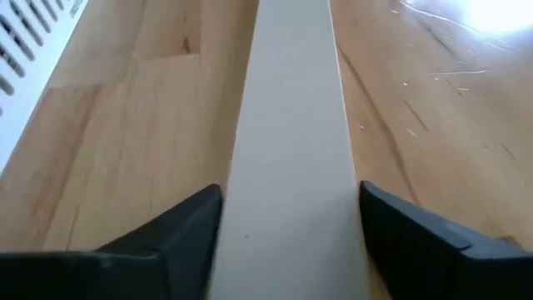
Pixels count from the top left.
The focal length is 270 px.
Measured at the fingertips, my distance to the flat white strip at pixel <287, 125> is 30 mm.
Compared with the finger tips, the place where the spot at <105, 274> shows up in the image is lower.
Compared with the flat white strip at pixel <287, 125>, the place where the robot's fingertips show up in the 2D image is lower.
